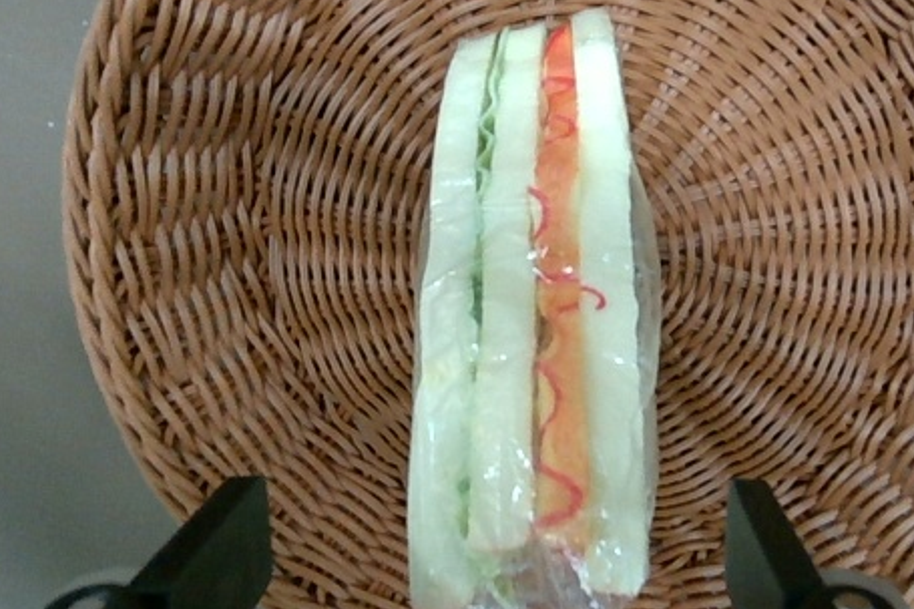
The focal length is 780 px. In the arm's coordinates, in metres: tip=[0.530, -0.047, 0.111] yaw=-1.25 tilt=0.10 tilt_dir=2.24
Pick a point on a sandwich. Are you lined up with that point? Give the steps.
Sandwich: pixel (535, 352)
Where the gripper would land: (504, 491)
Offset right in the image ≈ 0.006 m
Offset up in the image ≈ 0.028 m
Image right, in the arm's axes = (cos(yaw), sin(yaw)) = (cos(-1.25), sin(-1.25)) = (0.315, -0.949)
Image up, in the arm's axes = (-sin(yaw), cos(yaw)) = (0.949, 0.315)
Move = offset right × image right + offset up × image up = 0.006 × (0.315, -0.949) + 0.028 × (0.949, 0.315) = (0.028, 0.003) m
New position = tip + move = (0.530, -0.047) + (0.028, 0.003) = (0.558, -0.044) m
Length of the move = √(0.028² + 0.003²) = 0.028 m
Lined up (within 0.02 m)? 0.028 ≥ 0.02, so no
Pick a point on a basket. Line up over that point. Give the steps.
Basket: pixel (878, 189)
Where the gripper would land: (504, 491)
Offset right in the image ≈ 0.102 m
Offset up in the image ≈ 0.051 m
Image right, in the arm's axes = (cos(yaw), sin(yaw)) = (cos(-1.25), sin(-1.25)) = (0.315, -0.949)
Image up, in the arm's axes = (-sin(yaw), cos(yaw)) = (0.949, 0.315)
Move = offset right × image right + offset up × image up = 0.102 × (0.315, -0.949) + 0.051 × (0.949, 0.315) = (0.081, -0.081) m
New position = tip + move = (0.530, -0.047) + (0.081, -0.081) = (0.611, -0.128) m
Length of the move = √(0.081² + (-0.081)²) = 0.115 m
Lined up to begin with (within 0.02 m)? 0.115 ≥ 0.02, so no
